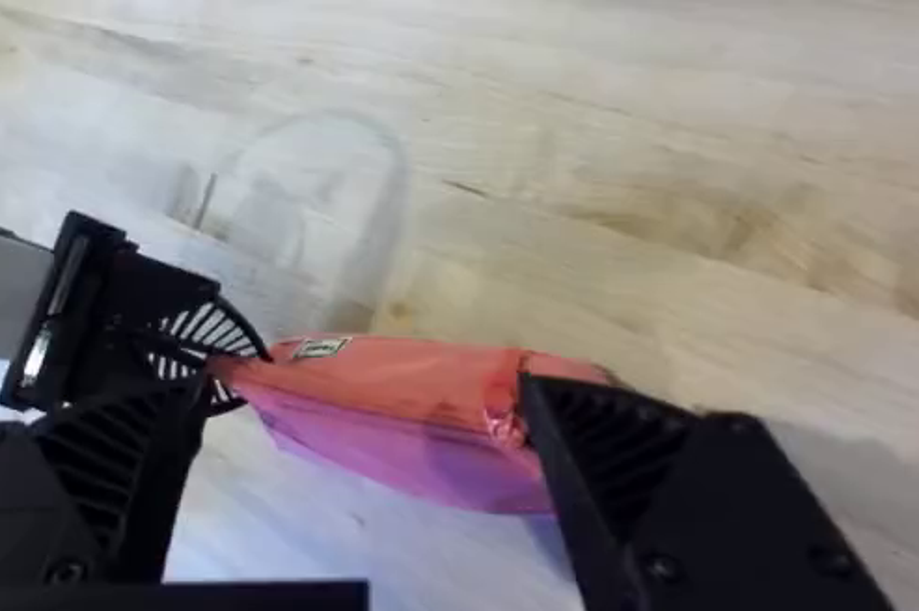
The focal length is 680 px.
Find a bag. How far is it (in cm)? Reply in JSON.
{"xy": [396, 407], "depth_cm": 30.5}
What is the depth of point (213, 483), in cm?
48.6
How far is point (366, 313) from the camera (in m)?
0.437
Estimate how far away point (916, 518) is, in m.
0.276
